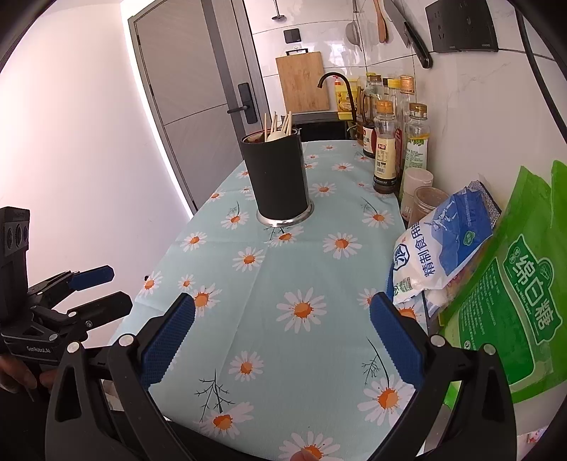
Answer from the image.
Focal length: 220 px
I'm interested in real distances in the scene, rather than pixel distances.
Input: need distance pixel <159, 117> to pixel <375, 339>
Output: roughly 1827 mm
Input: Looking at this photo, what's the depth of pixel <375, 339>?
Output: roughly 214 mm
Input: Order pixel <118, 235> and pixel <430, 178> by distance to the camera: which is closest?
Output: pixel <430, 178>
